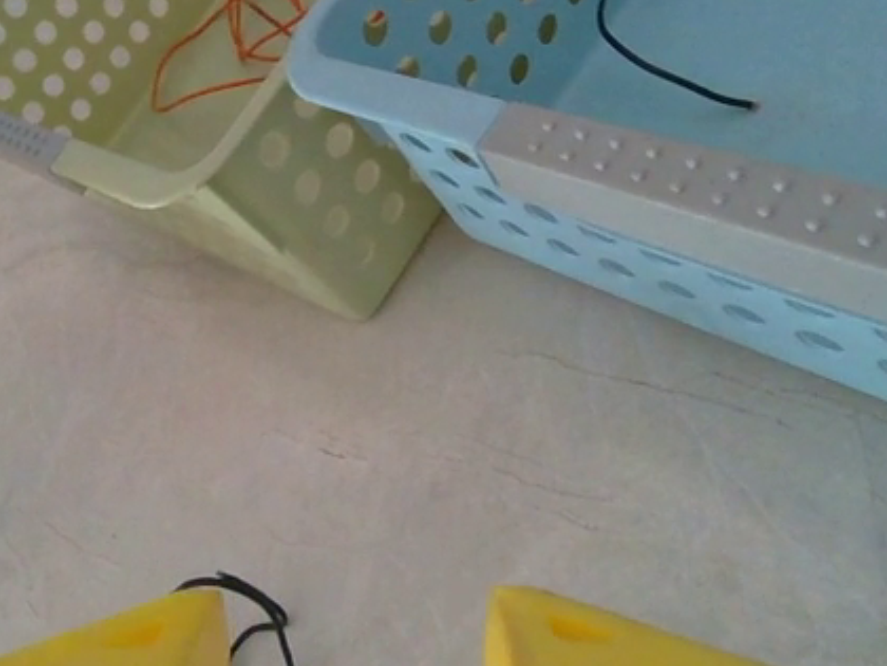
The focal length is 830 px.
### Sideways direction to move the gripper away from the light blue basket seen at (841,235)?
Left.

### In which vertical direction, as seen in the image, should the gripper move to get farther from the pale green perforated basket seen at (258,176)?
Down.

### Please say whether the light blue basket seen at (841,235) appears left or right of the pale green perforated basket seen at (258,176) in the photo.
Right.

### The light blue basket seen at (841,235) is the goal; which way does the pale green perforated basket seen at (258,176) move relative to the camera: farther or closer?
Closer.

